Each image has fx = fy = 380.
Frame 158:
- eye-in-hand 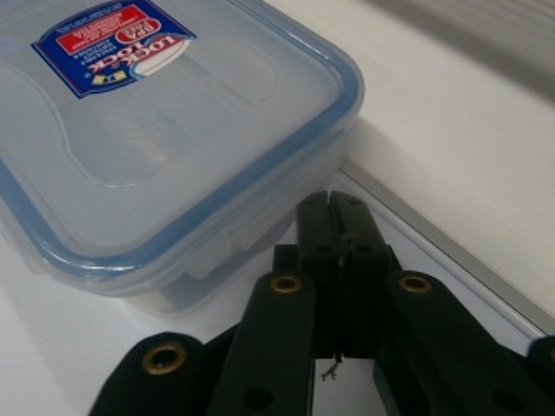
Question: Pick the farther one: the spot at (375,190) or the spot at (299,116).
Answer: The spot at (375,190).

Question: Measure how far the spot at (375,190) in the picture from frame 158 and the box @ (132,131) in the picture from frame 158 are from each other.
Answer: ~3.2 in.

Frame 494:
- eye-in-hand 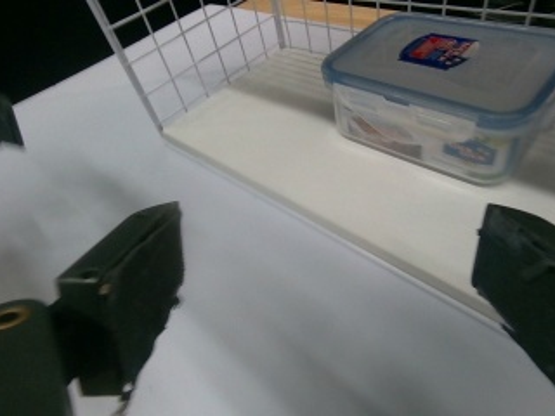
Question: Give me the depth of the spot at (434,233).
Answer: ~7.5 in.

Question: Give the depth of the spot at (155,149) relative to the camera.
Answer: ~12.7 in.

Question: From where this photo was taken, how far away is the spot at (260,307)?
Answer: ~7.8 in.

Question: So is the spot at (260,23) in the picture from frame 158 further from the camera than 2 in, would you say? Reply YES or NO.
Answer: YES.

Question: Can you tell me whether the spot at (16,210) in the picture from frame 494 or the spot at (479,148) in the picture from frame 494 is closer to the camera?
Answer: The spot at (479,148) in the picture from frame 494.

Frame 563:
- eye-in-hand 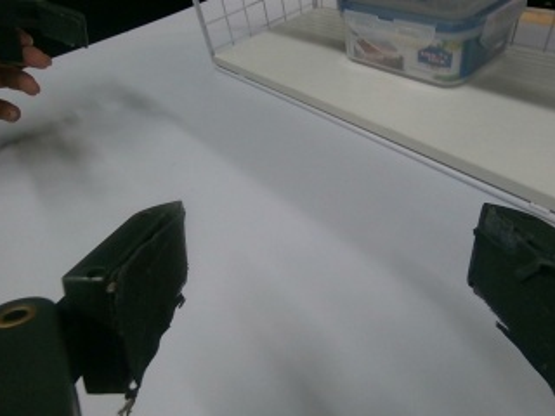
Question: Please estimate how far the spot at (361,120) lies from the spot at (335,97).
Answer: ~1.5 in.

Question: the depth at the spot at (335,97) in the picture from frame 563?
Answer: ~11.7 in.

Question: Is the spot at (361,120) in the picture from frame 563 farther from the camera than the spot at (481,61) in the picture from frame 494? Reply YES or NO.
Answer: YES.

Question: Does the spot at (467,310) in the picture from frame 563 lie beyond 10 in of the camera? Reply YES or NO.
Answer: NO.

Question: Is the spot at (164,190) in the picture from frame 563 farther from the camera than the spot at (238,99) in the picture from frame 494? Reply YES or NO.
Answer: NO.

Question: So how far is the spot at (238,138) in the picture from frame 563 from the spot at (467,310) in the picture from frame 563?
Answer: ~8.2 in.

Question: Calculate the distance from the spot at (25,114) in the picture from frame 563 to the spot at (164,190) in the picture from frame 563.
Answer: ~9.6 in.

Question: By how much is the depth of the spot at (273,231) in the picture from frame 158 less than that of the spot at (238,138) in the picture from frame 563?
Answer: 7.0 in.

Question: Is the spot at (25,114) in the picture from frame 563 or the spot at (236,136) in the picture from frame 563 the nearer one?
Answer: The spot at (236,136) in the picture from frame 563.

